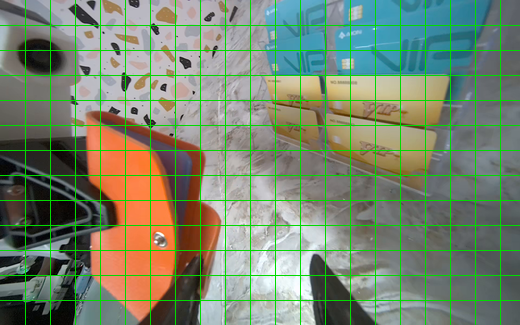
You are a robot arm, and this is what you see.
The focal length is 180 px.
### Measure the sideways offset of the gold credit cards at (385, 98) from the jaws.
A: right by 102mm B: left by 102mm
A

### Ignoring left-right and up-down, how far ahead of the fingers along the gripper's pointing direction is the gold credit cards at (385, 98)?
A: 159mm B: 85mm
B

